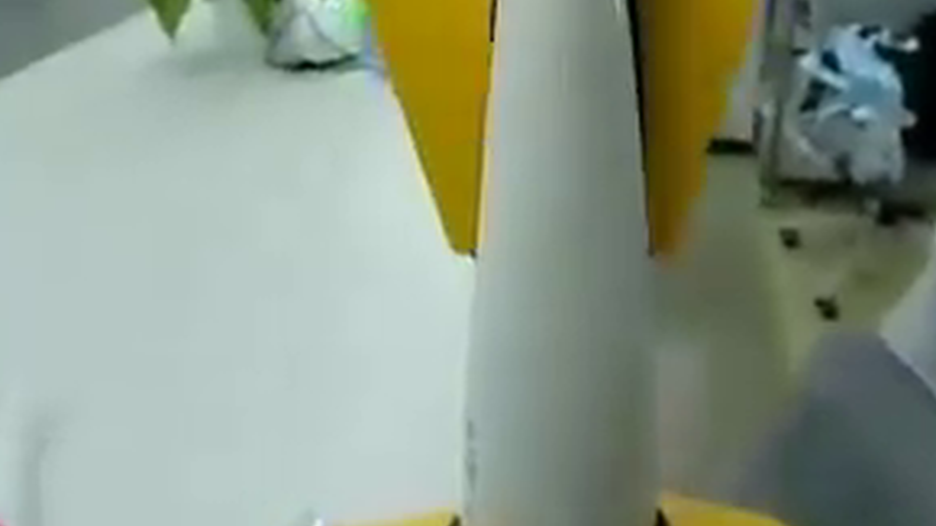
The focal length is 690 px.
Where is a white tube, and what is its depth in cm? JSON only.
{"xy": [563, 463], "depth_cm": 7.7}
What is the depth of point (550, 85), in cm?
7.8
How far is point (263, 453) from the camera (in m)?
0.323
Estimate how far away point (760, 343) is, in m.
1.543
